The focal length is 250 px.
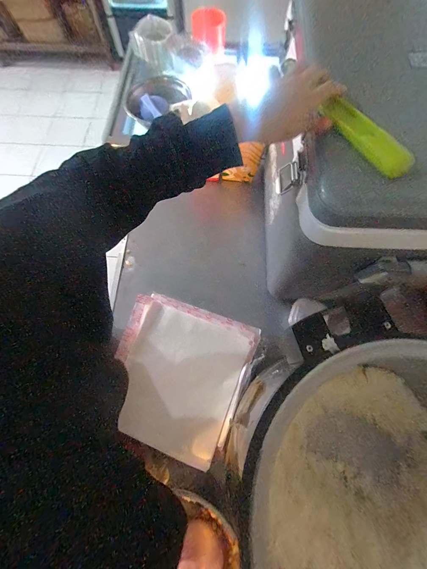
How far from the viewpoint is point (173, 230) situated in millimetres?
707

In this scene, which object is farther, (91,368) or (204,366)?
(204,366)

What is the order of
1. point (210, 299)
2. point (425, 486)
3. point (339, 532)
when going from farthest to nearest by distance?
point (210, 299), point (425, 486), point (339, 532)

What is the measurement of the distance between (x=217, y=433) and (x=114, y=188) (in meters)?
0.499

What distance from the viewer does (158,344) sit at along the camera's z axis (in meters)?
0.579

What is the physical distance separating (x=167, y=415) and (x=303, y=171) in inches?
20.97

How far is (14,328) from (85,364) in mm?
102

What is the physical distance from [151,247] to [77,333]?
0.404m

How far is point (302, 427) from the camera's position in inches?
16.88

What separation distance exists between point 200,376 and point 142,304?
8.57 inches

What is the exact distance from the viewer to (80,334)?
1.080 feet

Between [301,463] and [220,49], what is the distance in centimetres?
135.3

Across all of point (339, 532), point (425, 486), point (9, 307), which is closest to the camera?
point (9, 307)

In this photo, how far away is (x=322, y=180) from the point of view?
301 millimetres

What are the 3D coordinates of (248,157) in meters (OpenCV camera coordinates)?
(0.097, -0.347, 0.674)

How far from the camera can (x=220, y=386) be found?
558 mm

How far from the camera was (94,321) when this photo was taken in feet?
1.106

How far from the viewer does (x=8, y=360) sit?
0.282m

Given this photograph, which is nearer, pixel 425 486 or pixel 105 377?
pixel 105 377

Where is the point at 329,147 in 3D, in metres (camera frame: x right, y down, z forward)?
(0.137, -0.162, 0.291)

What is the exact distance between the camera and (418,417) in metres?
0.424

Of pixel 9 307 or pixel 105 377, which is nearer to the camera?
pixel 9 307

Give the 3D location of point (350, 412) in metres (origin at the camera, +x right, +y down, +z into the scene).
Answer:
(0.248, 0.232, 0.446)
